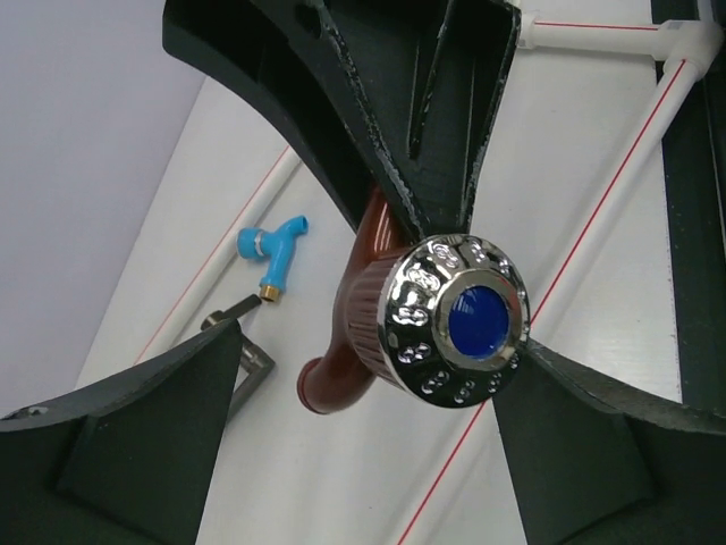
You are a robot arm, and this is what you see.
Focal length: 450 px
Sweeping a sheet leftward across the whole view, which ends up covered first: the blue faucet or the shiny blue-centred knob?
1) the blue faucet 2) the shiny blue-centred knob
2

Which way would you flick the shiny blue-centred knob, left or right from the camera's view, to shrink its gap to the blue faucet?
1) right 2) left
2

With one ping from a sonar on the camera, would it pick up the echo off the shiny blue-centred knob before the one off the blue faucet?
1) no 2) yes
2

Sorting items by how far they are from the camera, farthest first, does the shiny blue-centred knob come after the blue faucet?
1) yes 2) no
1

